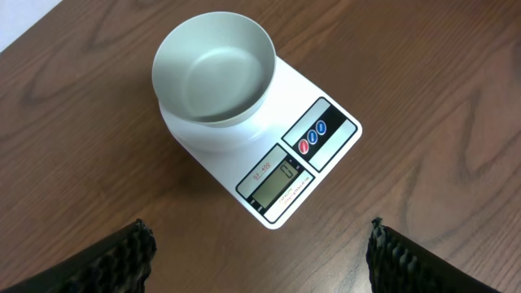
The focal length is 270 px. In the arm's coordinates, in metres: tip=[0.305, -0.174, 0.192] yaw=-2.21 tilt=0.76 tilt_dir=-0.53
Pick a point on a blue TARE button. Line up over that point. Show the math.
Blue TARE button: at (321, 124)
Going straight down, the gripper lands at: (280, 231)
Offset right in the picture: about 0.047 m
Offset up in the picture: about 0.112 m
Picture right, in the arm's axes = (cos(yaw), sin(yaw)) = (cos(-2.21), sin(-2.21)) = (-0.597, -0.803)
Picture up, in the arm's axes = (-sin(yaw), cos(yaw)) = (0.803, -0.597)
Move = offset right * picture right + offset up * picture up = 0.047 * (-0.597, -0.803) + 0.112 * (0.803, -0.597) = (0.062, -0.105) m
Target = tip + move = (0.305, -0.174) + (0.062, -0.105) = (0.367, -0.279) m
Length of the move = sqrt(0.062^2 + (-0.105)^2) = 0.122 m
Lined up already (within 0.02 m)? 0.122 >= 0.02, so no
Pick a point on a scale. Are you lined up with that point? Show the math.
Scale: at (270, 155)
Going straight down, the gripper lands at: (280, 231)
Offset right in the picture: about -0.008 m
Offset up in the picture: about 0.078 m
Picture right, in the arm's axes = (cos(yaw), sin(yaw)) = (cos(-2.21), sin(-2.21)) = (-0.597, -0.803)
Picture up, in the arm's axes = (-sin(yaw), cos(yaw)) = (0.803, -0.597)
Move = offset right * picture right + offset up * picture up = -0.008 * (-0.597, -0.803) + 0.078 * (0.803, -0.597) = (0.067, -0.040) m
Target = tip + move = (0.305, -0.174) + (0.067, -0.040) = (0.372, -0.214) m
Length of the move = sqrt(0.067^2 + (-0.040)^2) = 0.078 m
Lined up (within 0.02 m)? 0.078 >= 0.02, so no
